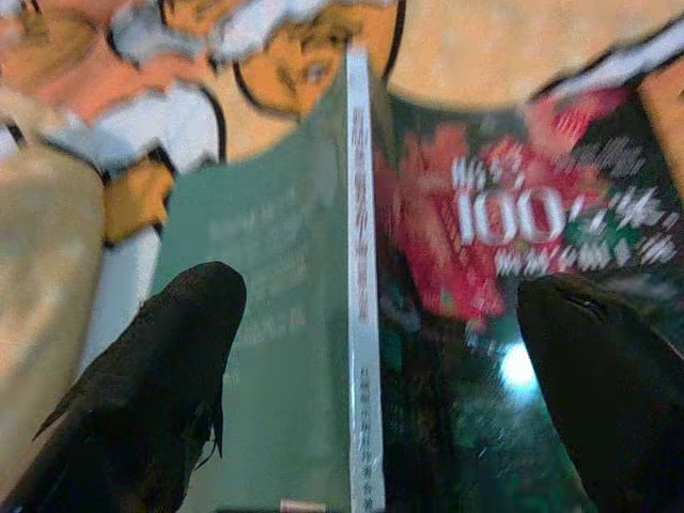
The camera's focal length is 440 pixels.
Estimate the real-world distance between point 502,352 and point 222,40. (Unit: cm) roughly 31.2 cm
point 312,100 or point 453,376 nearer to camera point 453,376
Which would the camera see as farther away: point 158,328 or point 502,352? point 502,352
